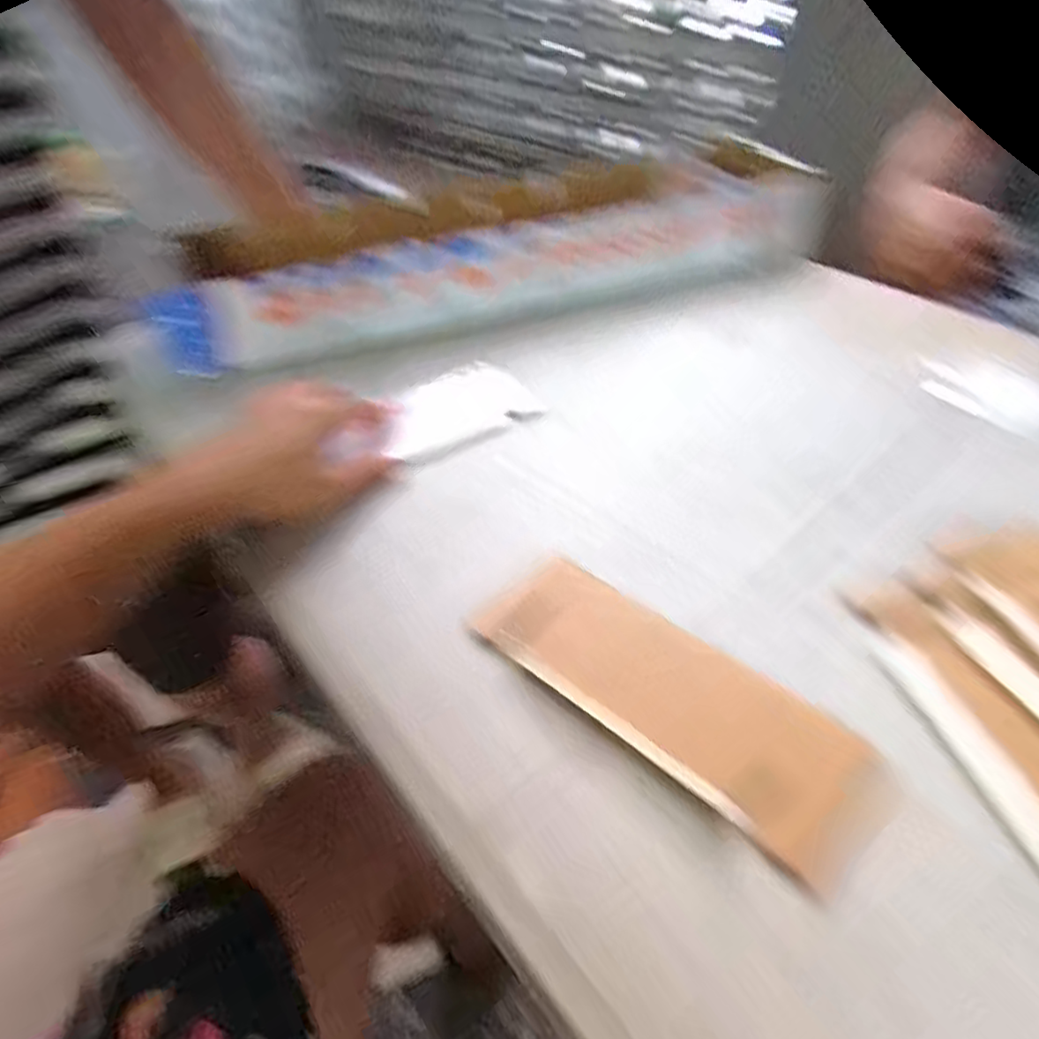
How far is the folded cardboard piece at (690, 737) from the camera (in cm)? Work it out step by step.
Edge pixels: (524, 581), (867, 841)
Physical span ≈ 21.9 cm
Span in the image = sqrt((867 - 524)^2 + (841 - 581)^2) = 430 px
Focal length ≈ 640 px
Distance = focal length * physical span / span in the image = 640 * 21.9 / 430 = 32.6 cm
